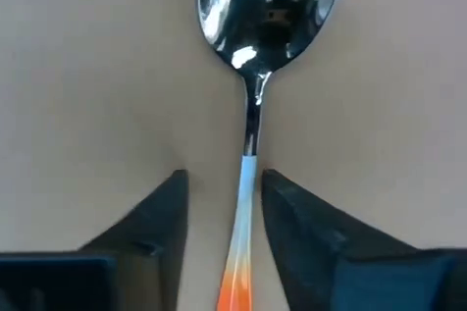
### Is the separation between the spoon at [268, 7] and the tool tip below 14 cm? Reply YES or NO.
YES

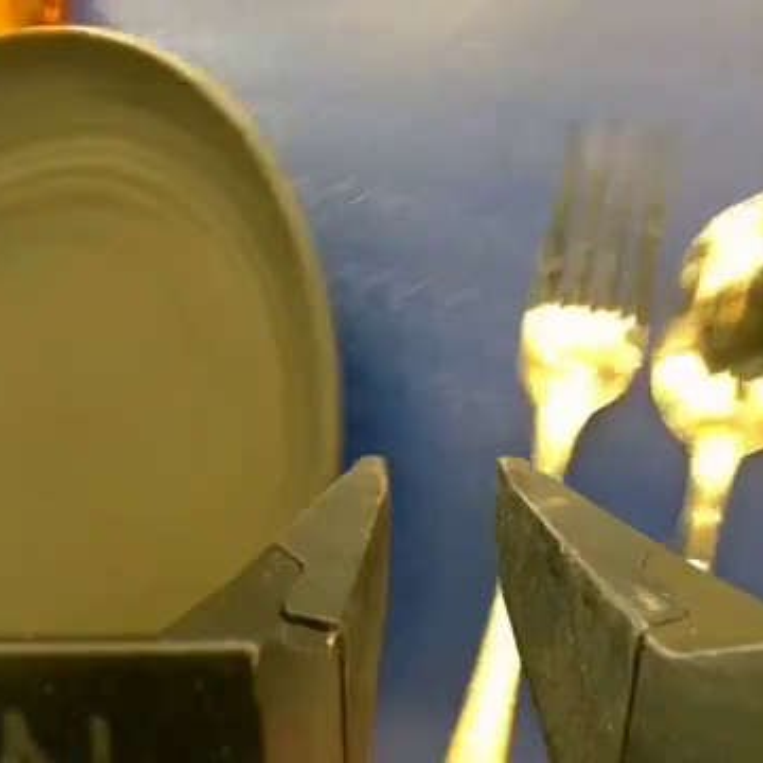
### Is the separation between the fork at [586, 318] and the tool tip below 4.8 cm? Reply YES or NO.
NO

